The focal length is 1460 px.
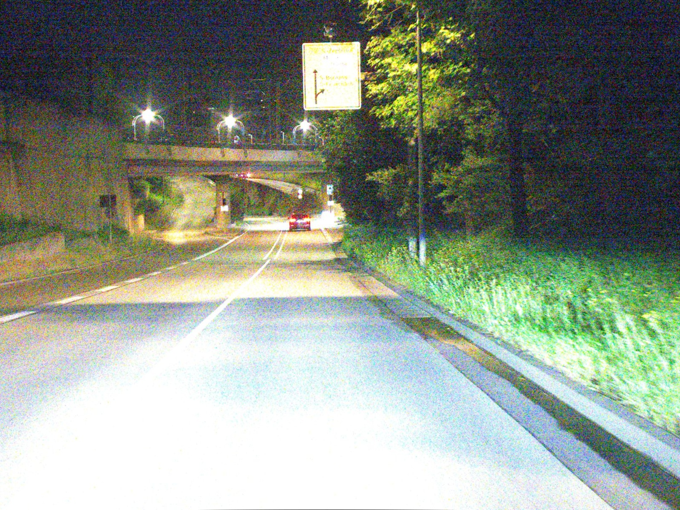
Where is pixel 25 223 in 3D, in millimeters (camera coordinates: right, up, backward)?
(-10962, 1087, -50640)

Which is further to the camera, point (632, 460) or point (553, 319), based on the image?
point (553, 319)

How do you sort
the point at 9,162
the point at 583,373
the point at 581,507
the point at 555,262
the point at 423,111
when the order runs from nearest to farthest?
the point at 581,507 → the point at 583,373 → the point at 555,262 → the point at 423,111 → the point at 9,162

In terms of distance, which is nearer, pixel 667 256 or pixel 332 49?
pixel 667 256

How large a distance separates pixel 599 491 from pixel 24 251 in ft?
140

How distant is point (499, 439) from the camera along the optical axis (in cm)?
1071

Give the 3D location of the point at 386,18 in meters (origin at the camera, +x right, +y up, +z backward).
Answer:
(1.37, 7.01, -43.51)

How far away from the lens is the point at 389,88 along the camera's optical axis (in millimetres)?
49584

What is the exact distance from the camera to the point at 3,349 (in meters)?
18.2

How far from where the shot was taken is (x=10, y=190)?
5596 centimetres

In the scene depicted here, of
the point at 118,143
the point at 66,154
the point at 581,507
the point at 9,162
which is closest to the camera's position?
the point at 581,507

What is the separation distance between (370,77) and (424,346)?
26590 millimetres

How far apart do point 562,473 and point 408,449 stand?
4.38 ft

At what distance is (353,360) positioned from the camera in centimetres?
1716

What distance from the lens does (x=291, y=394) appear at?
13517mm

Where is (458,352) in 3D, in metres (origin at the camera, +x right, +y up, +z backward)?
(1.46, -1.19, -17.97)

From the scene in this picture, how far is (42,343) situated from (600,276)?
822 cm

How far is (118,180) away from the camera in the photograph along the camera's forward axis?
78.3 metres

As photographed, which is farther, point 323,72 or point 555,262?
point 323,72

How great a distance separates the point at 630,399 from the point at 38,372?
6728 millimetres

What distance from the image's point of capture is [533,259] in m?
29.0

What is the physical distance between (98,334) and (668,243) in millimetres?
8521

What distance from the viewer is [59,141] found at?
65175mm
